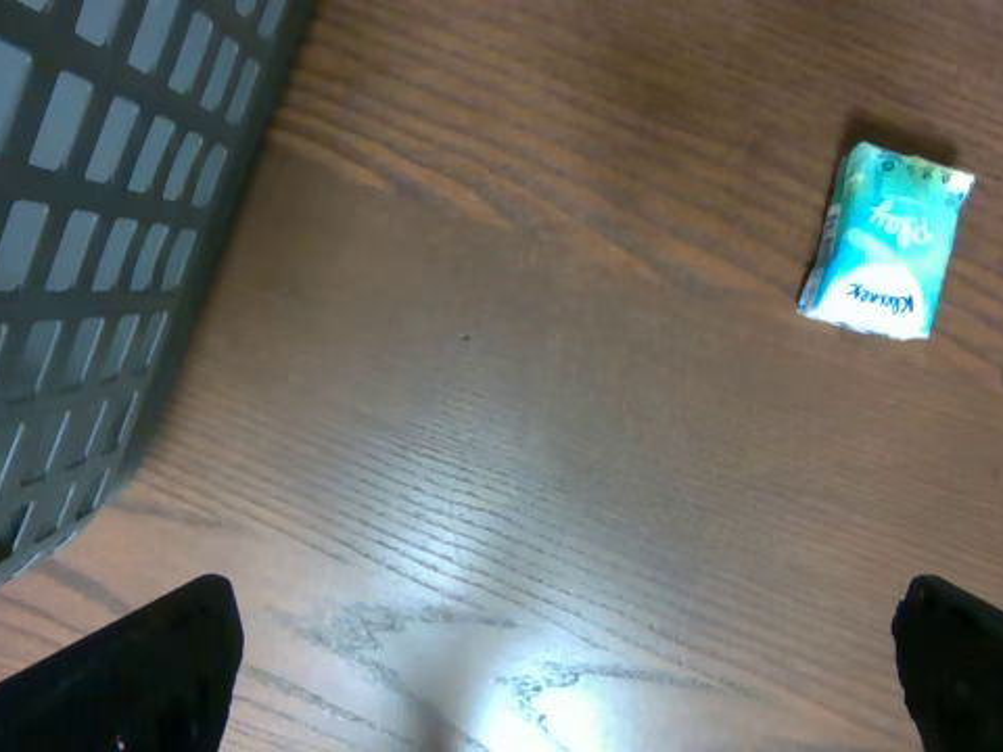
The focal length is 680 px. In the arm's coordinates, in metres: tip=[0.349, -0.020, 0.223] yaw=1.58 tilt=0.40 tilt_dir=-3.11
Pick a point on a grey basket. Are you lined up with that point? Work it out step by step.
Grey basket: pixel (80, 111)
Going straight down, the gripper lands at: (564, 419)
Gap right in the picture ≈ -0.132 m
Gap up in the picture ≈ 0.099 m
Picture right, in the arm's axes = (cos(yaw), sin(yaw)) = (cos(1.58), sin(1.58)) = (-0.009, 1.000)
Picture up, in the arm's axes = (-sin(yaw), cos(yaw)) = (-1.000, -0.009)
Move = gap right × picture right + gap up × picture up = -0.132 × (-0.009, 1.000) + 0.099 × (-1.000, -0.009) = (-0.098, -0.133) m
Goal = tip + move = (0.349, -0.020) + (-0.098, -0.133) = (0.251, -0.153) m
Length of the move = √((-0.098)² + (-0.133)²) = 0.165 m
Lined up (within 0.02 m)? 0.165 ≥ 0.02, so no
